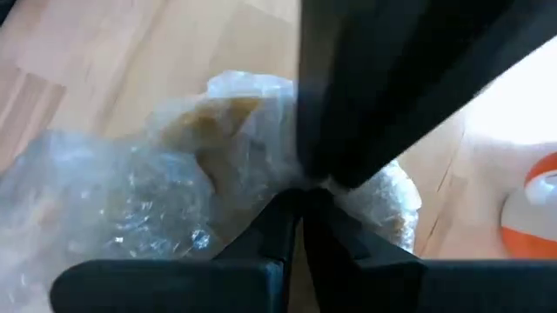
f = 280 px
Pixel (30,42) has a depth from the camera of 0.111 metres.
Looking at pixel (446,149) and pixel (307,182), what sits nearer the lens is pixel (307,182).
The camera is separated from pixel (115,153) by 0.104 metres.
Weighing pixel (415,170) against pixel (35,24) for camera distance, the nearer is pixel (35,24).
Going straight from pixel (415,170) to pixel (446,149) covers 0.023 metres.
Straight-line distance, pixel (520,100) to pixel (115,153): 0.218 metres.
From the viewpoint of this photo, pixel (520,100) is 0.168 metres away.
